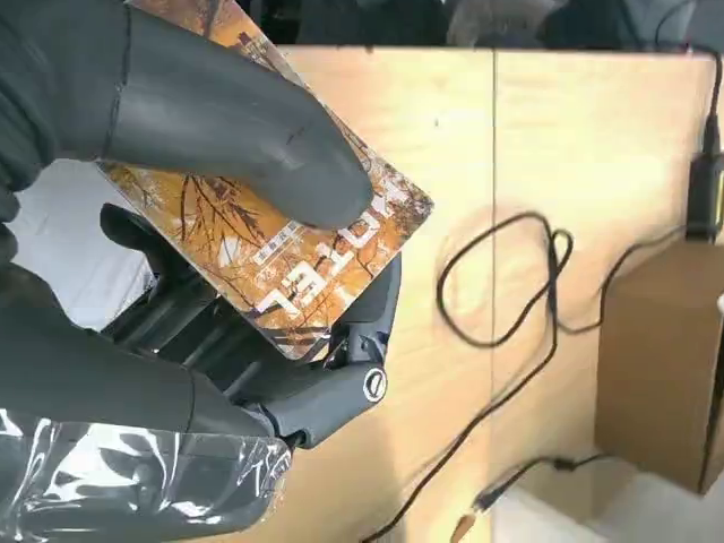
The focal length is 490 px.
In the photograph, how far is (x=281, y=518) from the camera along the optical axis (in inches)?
13.78

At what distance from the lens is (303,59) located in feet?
0.935

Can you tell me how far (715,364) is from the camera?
18.06 inches

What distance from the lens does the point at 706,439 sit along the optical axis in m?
0.488

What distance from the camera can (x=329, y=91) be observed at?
0.299m

